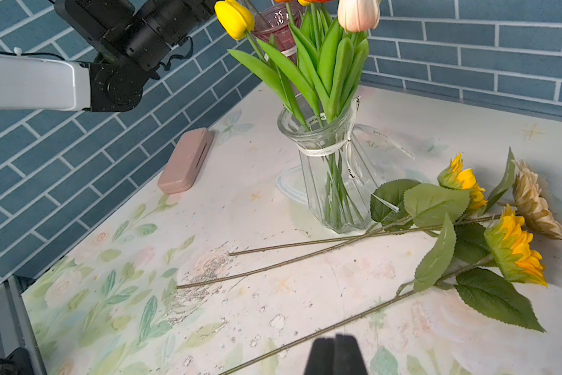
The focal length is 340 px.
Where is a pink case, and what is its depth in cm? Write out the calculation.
Location: (183, 166)
Opposite edges: (169, 193), (204, 128)
Size in pixels = √((204 - 169)² + (193 - 128)²) = 74 px
True size ≈ 15.6 cm
Depth = focal length · true size / size in pixels = 340 · 15.6 / 74 = 71.7 cm
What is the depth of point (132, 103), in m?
0.451
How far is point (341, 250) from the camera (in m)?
0.484
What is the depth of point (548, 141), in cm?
50.4
